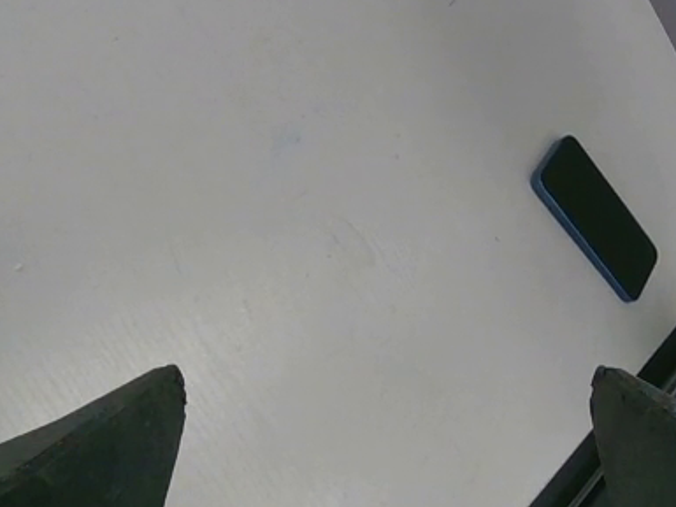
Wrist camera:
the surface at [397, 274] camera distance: 47 cm
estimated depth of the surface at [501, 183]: 55 cm
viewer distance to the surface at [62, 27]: 40 cm
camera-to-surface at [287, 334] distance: 42 cm
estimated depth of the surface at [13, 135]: 37 cm
